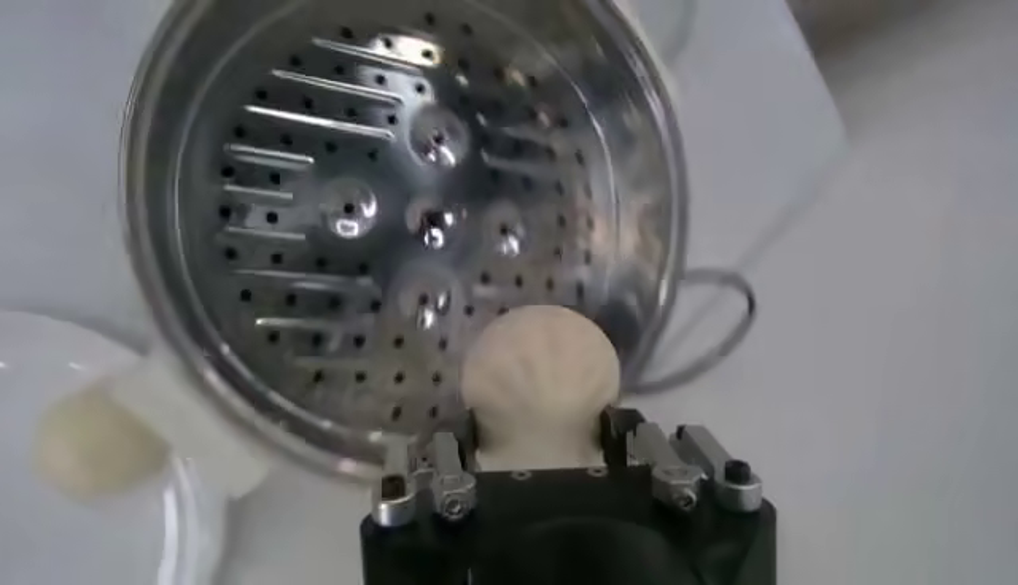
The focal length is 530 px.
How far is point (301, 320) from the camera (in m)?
0.316
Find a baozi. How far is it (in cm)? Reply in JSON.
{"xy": [538, 385], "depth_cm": 23.0}
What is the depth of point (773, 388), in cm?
58.3
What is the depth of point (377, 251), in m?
0.329
